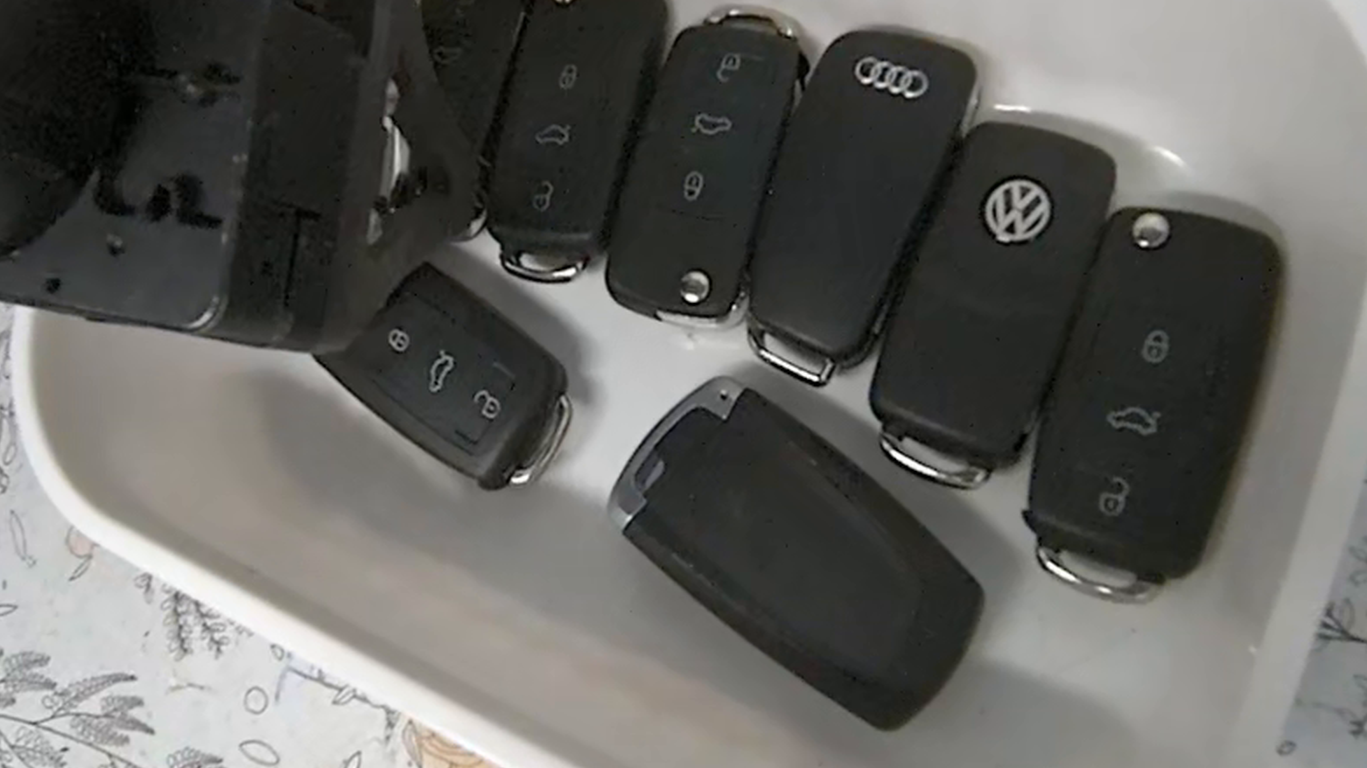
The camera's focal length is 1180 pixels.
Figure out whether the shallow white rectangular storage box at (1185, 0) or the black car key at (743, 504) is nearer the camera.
the shallow white rectangular storage box
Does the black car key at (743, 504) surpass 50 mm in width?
no
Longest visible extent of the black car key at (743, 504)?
75 mm
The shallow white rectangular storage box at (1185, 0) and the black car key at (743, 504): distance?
118 mm
